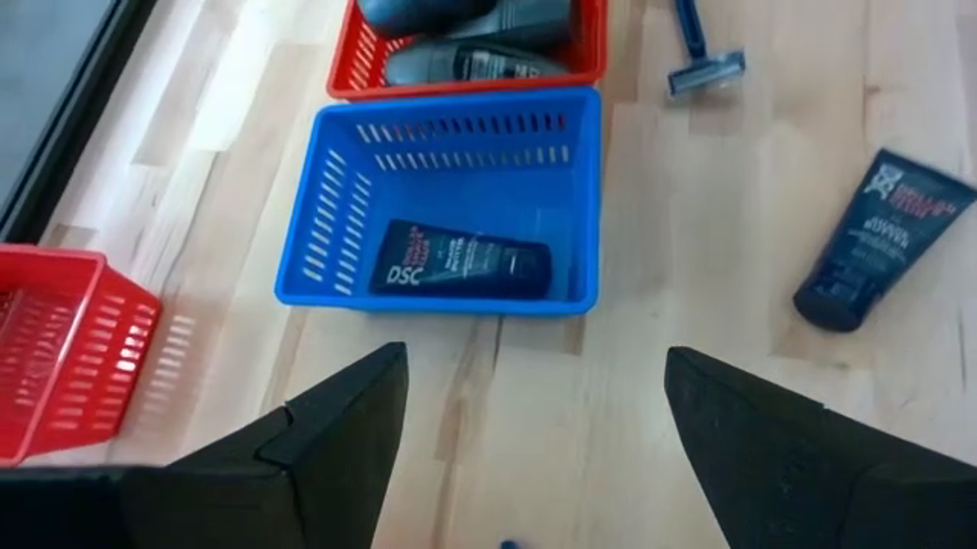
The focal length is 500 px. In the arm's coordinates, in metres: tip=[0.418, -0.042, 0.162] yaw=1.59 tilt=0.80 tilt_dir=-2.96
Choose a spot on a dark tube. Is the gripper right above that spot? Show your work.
Dark tube: at (457, 263)
Where the gripper would land: (565, 440)
Offset right in the picture: about -0.048 m
Offset up in the picture: about 0.086 m
Picture right, in the arm's axes = (cos(yaw), sin(yaw)) = (cos(1.59), sin(1.59)) = (-0.019, 1.000)
Picture up, in the arm's axes = (-sin(yaw), cos(yaw)) = (-1.000, -0.019)
Move = offset right * picture right + offset up * picture up = -0.048 * (-0.019, 1.000) + 0.086 * (-1.000, -0.019) = (-0.085, -0.050) m
New position = tip + move = (0.418, -0.042) + (-0.085, -0.050) = (0.333, -0.092) m
Length of the move = sqrt((-0.085)^2 + (-0.050)^2) = 0.099 m
Lined up (within 0.02 m)? 0.099 >= 0.02, so no
